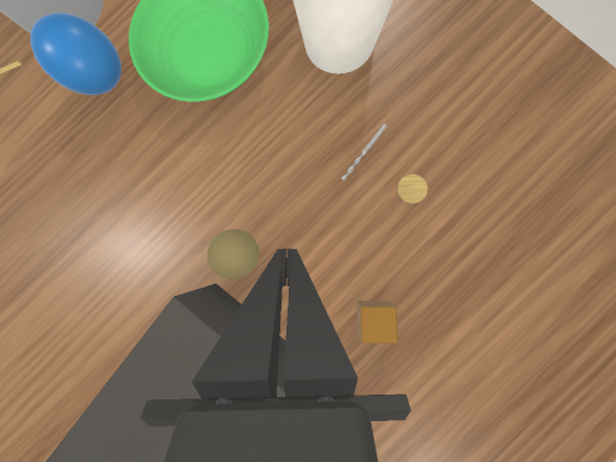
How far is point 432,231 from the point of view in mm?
218

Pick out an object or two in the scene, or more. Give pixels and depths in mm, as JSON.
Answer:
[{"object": "bowl", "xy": [197, 45], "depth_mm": 239}, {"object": "coin", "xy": [412, 189], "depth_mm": 219}, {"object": "block", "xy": [377, 321], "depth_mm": 190}, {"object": "ball", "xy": [232, 254], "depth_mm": 188}]

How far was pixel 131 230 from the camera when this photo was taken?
0.235m

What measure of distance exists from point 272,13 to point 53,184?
0.258 meters

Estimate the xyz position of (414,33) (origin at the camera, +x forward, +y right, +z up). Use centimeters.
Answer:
(23.1, 9.4, 17.6)

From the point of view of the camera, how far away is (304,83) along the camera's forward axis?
9.22 inches

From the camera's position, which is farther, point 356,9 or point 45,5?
point 45,5

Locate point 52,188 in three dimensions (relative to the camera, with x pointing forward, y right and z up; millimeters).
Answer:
(243, -238, 40)

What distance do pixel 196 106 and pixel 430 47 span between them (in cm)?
21.5

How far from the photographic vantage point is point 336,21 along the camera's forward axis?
17.1 cm

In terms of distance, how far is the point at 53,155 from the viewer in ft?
0.803

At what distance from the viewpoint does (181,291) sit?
0.228 meters

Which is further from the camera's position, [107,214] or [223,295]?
[107,214]

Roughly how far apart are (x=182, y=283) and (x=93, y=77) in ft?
0.601

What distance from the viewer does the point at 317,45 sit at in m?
0.203

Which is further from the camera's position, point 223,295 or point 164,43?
point 164,43

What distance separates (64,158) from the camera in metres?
0.244

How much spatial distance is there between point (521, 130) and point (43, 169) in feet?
1.409
